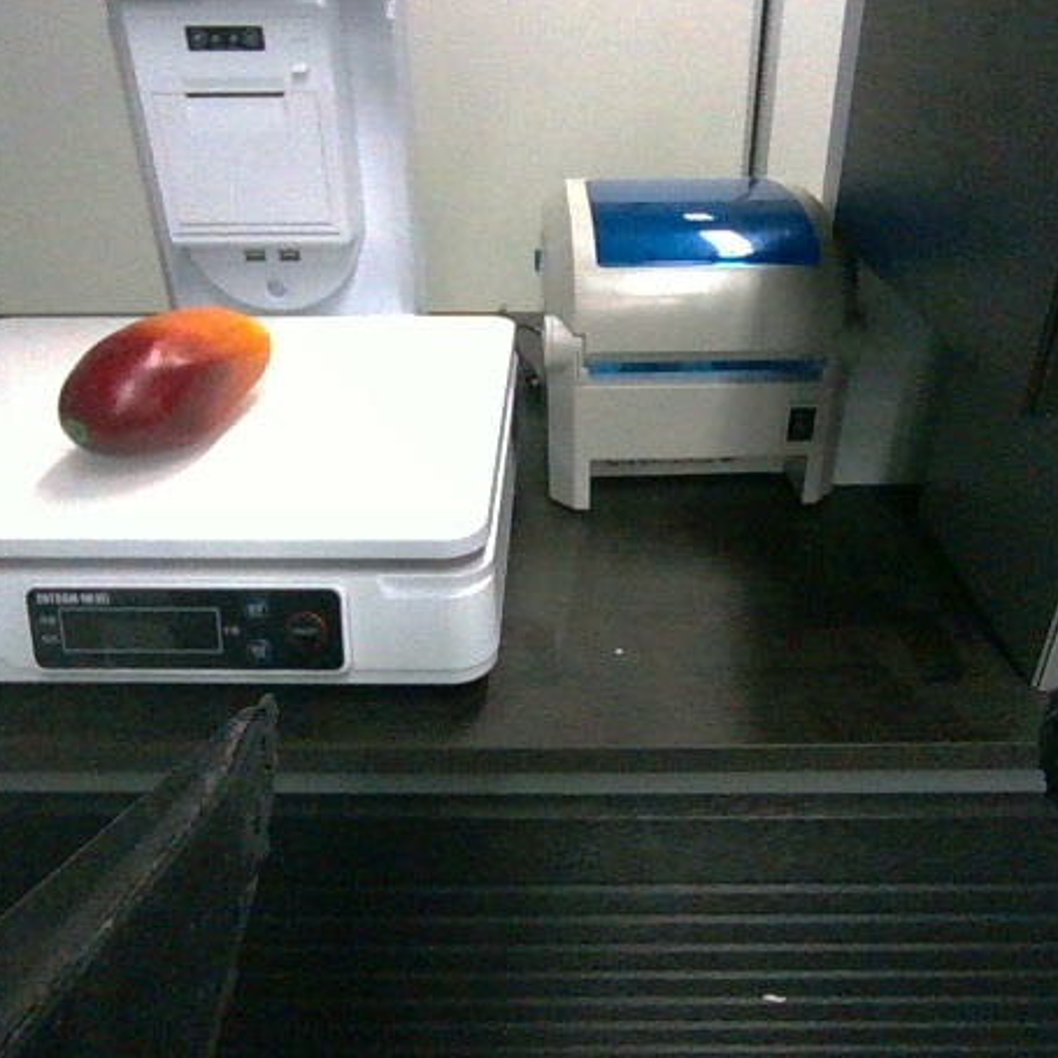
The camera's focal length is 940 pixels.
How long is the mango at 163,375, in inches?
About 3.7 in, I think.
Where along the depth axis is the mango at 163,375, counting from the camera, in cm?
About 40.6 cm.
